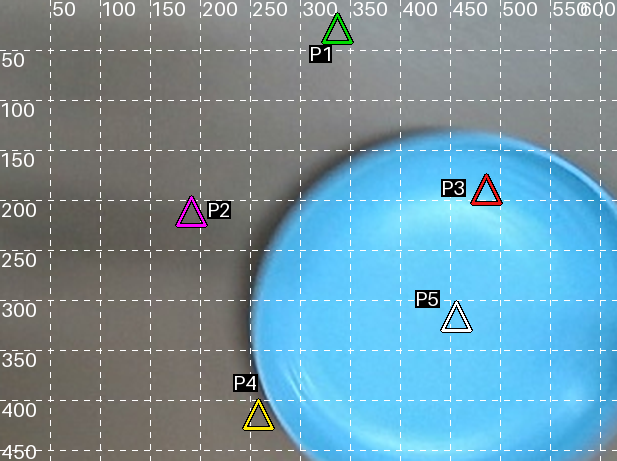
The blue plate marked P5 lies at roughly 0.41 m from the camera.
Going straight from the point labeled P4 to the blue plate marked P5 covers 0.12 m.
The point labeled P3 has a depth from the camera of 0.40 m.
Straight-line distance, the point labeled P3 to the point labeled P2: 0.15 m.
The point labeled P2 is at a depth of 0.39 m.
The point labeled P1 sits 0.38 m from the camera.
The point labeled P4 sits 0.43 m from the camera.
